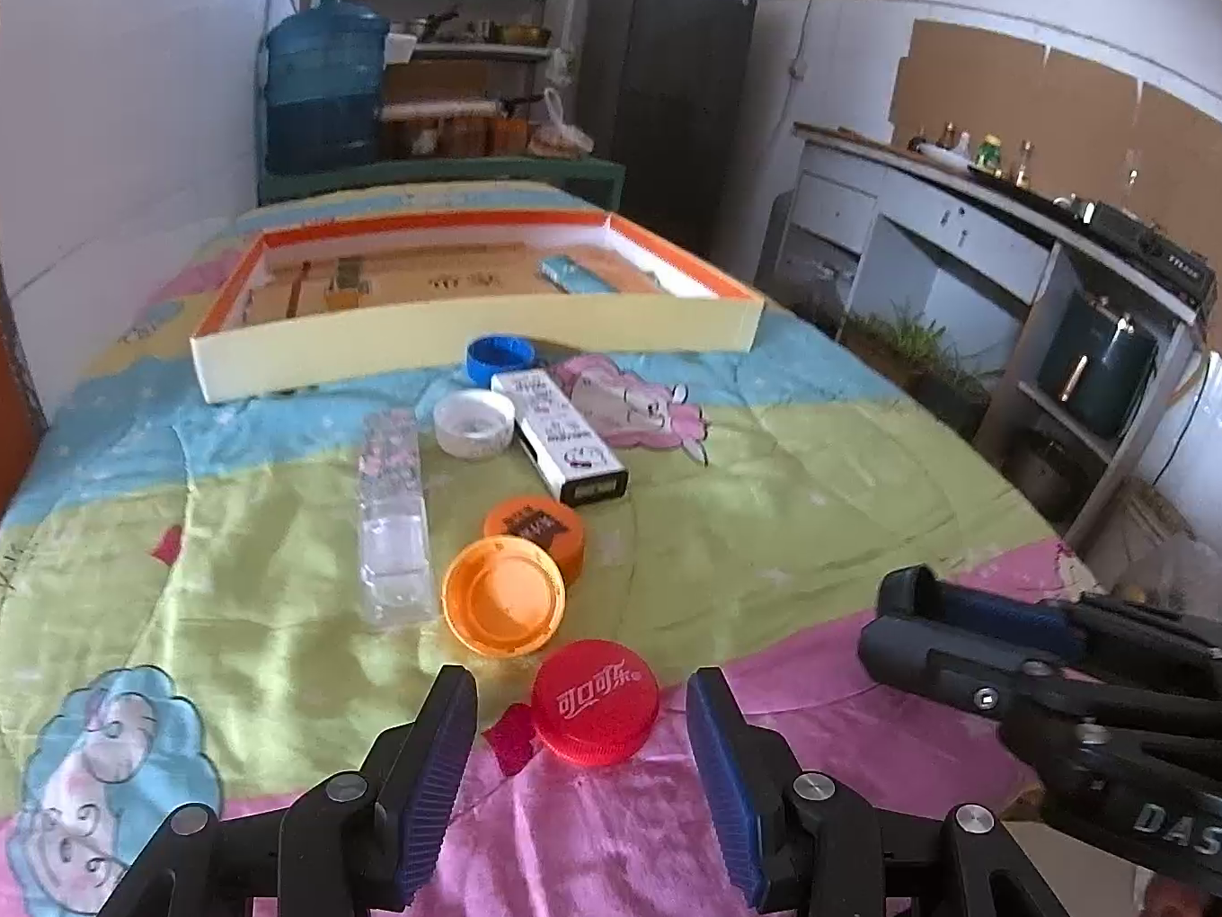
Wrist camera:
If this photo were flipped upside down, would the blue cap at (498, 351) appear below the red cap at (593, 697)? yes
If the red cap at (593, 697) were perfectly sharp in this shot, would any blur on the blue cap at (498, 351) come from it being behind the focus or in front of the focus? behind the focus
